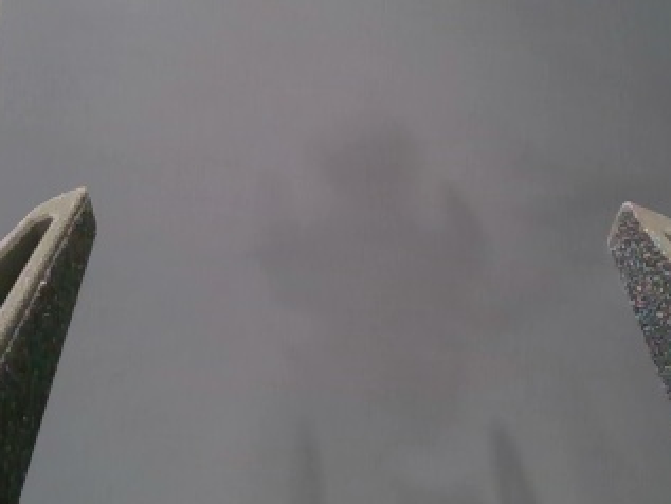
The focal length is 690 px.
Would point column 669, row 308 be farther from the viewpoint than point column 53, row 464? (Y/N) N
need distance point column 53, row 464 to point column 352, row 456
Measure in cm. 18.2 cm
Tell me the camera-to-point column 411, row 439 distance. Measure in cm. 38.4 cm
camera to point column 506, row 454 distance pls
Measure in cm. 37.5 cm
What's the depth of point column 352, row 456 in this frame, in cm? 38.6 cm
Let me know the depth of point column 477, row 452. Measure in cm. 37.7 cm
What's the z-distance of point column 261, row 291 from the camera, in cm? 42.2 cm
